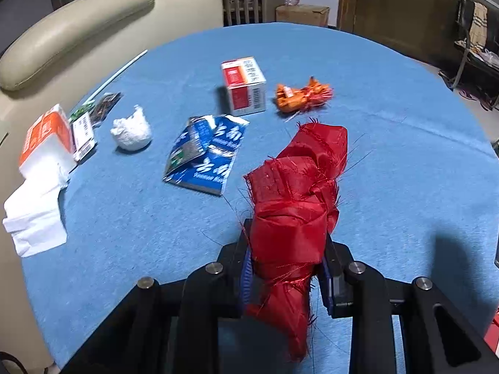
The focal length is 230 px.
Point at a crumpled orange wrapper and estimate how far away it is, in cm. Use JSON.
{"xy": [303, 95], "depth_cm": 28.1}
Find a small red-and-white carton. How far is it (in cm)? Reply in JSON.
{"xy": [243, 85], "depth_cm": 25.7}
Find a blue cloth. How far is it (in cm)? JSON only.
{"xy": [393, 120], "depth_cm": 28.7}
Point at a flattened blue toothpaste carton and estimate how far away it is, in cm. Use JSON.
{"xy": [205, 154], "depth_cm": 23.8}
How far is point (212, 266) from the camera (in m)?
0.080
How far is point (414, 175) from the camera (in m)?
0.226
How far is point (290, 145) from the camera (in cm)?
11.7
